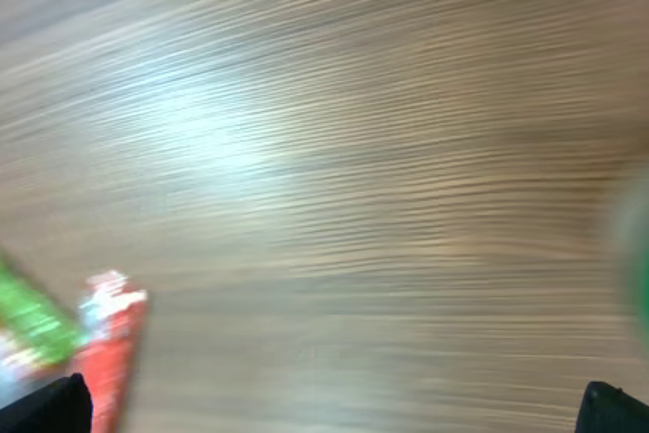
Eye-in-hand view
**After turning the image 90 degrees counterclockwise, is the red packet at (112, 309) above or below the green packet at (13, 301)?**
above

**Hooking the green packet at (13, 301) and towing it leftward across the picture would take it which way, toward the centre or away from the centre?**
away from the centre

